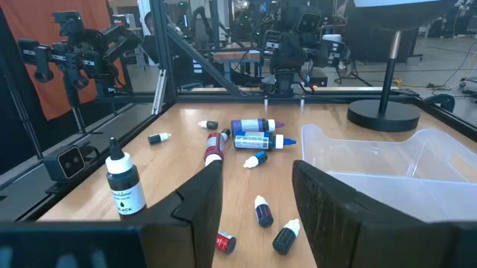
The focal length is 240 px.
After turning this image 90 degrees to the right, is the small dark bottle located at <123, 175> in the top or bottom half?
top
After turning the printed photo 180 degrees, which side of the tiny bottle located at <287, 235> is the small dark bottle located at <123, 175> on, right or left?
right
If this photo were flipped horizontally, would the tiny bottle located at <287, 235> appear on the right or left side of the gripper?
left
